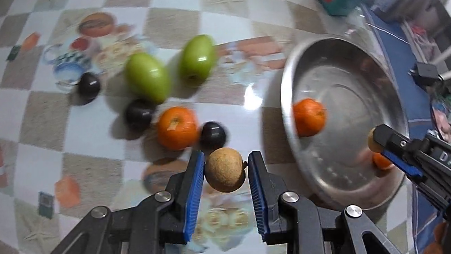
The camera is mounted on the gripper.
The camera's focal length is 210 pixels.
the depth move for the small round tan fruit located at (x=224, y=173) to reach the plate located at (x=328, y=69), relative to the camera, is farther
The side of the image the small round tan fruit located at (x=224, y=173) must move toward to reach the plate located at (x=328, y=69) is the right.
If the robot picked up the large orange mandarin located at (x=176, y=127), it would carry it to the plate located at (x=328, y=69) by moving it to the right in the frame.
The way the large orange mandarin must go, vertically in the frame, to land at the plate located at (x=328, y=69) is up.
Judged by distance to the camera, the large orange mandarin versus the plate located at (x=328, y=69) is closer.
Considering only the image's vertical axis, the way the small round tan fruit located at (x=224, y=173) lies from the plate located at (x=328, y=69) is down.
